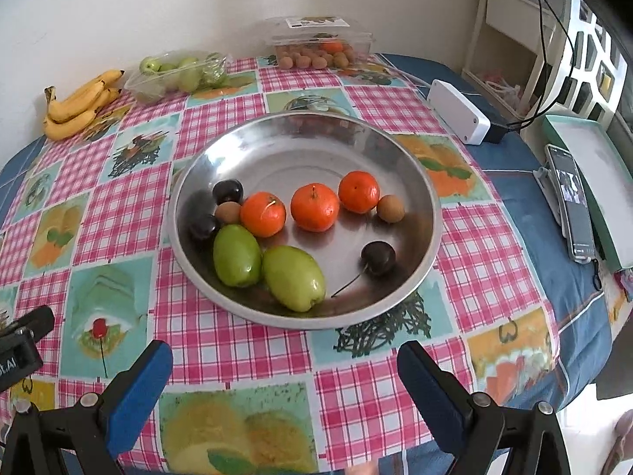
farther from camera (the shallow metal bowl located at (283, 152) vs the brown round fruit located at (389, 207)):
The shallow metal bowl
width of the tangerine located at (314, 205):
38 millimetres
